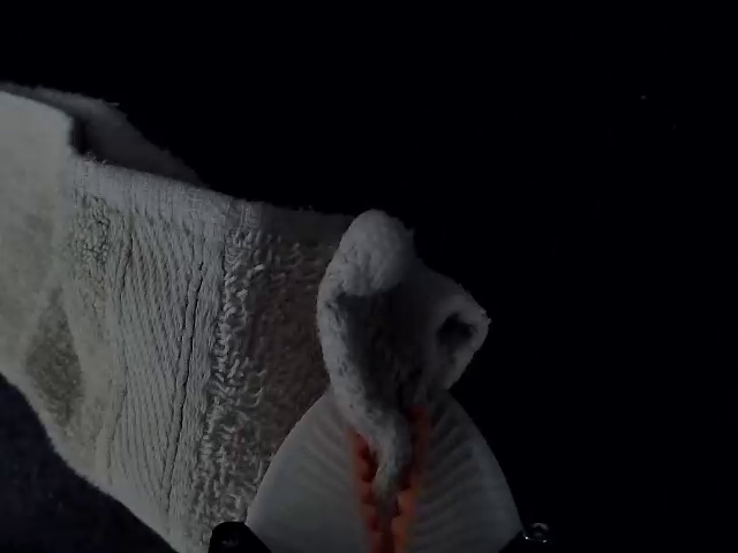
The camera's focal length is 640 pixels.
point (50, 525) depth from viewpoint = 0.194 meters
